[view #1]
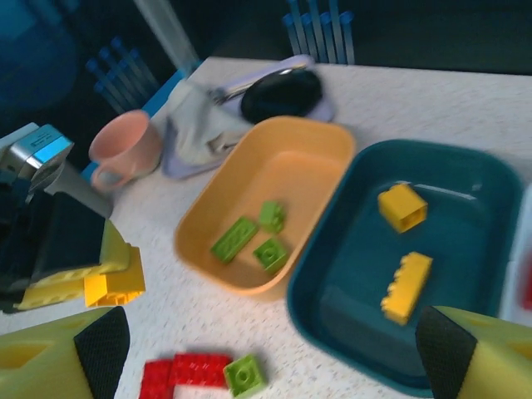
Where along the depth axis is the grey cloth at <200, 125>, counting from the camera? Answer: 574 mm
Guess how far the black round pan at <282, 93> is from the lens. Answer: 571 mm
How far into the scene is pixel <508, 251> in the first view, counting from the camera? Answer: 273 mm
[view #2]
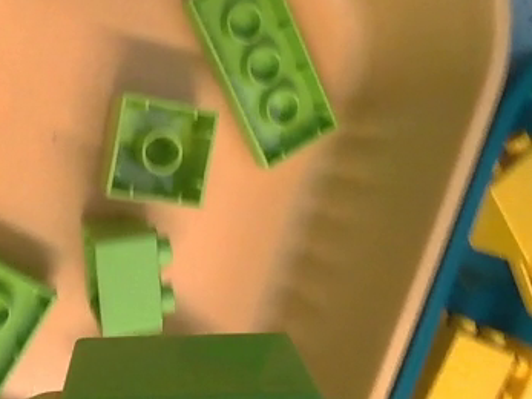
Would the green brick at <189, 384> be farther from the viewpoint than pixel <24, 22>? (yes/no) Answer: no
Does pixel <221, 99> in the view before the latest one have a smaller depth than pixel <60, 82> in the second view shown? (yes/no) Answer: no
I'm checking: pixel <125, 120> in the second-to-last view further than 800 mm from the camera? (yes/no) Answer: no
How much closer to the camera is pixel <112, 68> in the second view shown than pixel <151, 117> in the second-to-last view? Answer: 502 mm
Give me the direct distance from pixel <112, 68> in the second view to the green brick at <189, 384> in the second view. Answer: 142 mm
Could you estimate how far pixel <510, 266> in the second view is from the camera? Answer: 262 mm
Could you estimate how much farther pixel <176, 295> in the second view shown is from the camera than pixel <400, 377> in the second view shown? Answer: 32 mm
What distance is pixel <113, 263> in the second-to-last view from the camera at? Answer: 229 mm
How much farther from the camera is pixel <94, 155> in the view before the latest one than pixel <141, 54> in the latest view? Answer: 358 mm
